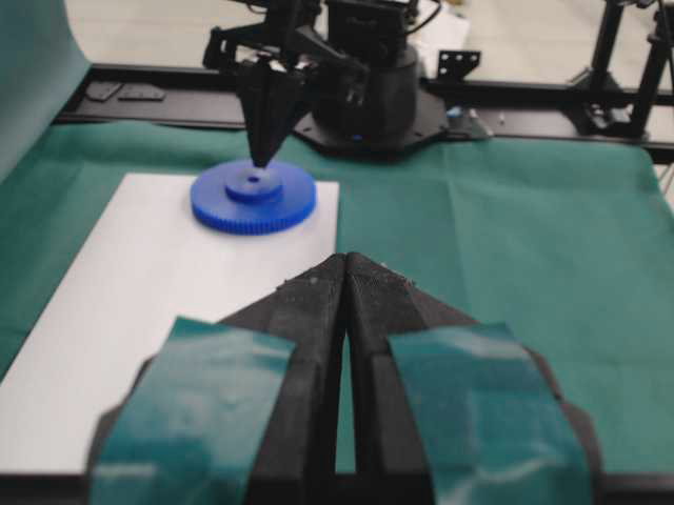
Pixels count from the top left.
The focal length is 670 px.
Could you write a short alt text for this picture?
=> A gripper's view of a blue toothed disc on a white sheet over green cloth, with a dark robot arm behind it.
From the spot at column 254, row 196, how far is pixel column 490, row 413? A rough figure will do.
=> ~552 millimetres
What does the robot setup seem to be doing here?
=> Handling a blue toothed wheel
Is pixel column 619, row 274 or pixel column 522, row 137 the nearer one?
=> Pixel column 619, row 274, I think.
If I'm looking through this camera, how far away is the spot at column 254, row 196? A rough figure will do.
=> 613 millimetres from the camera.
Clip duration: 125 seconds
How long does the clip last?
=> 125 seconds
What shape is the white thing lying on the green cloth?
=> It is a flat rectangle.
